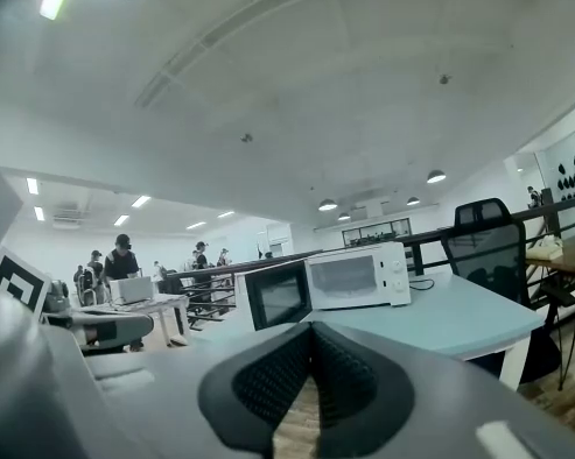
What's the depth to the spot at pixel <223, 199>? 3.37 meters
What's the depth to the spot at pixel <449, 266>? 0.87 meters
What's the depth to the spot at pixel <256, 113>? 2.56 meters
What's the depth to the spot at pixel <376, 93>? 2.21 meters
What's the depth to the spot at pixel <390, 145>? 3.25 meters
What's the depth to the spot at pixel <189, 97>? 1.90 meters
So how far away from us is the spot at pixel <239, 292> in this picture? 0.50 meters
